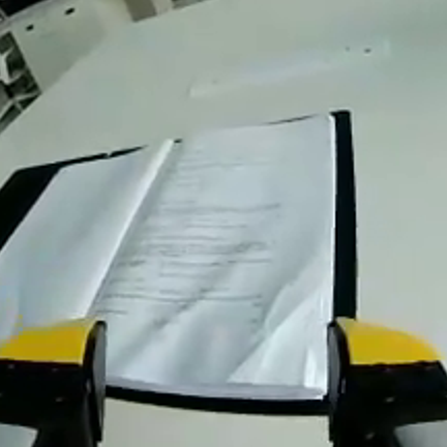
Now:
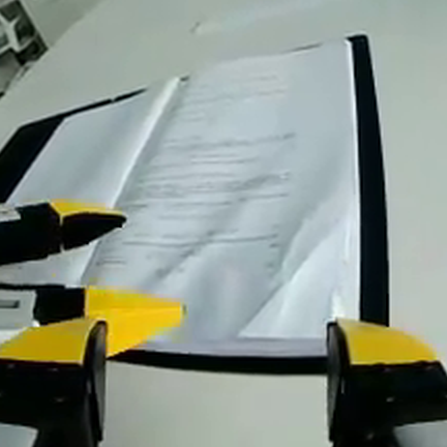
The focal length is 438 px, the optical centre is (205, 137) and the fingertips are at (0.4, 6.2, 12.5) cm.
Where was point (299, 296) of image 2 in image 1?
[279, 349]
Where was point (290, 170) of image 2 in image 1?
[275, 238]
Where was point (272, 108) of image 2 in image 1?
[260, 178]
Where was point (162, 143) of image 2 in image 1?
[157, 205]
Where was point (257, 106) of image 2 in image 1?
[247, 175]
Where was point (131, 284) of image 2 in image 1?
[130, 333]
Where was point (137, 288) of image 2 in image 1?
[136, 337]
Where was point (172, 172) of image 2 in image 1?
[167, 233]
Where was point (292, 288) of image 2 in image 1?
[273, 342]
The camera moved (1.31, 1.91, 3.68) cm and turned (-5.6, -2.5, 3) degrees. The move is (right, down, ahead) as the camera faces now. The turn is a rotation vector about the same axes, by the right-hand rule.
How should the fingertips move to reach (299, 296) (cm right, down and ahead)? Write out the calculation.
Same point in image 1: (279, 349)
Lens distortion: too large to triangulate
Depth by eye ≈ 20.4 cm
Right of the camera ≈ 4.7 cm
Down from the camera ≈ 7.9 cm
From the fingertips = (right, down, depth) − fingertips = (4.7, 7.9, 20.4) − (0.4, 6.2, 12.5) = (4.3, 1.7, 7.9) cm
If I closed now, would that point be between the fingertips? no
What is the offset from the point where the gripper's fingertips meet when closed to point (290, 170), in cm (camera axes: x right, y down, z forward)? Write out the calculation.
Same point in image 1: (275, 238)
Lens distortion: too large to triangulate
Depth by eye ≈ 28.8 cm
Right of the camera = (x − centre x) × depth / focal length = (290 − 205) × 28.8 / 438 = 5.6 cm
Down from the camera = (y − centre y) × depth / focal length = (170 − 137) × 28.8 / 438 = 2.2 cm
From the fingertips = (right, down, depth) − fingertips = (5.6, 2.2, 28.8) − (0.4, 6.2, 12.5) = (5.2, -4.0, 16.3) cm
If I closed now, would that point be between the fingertips? no
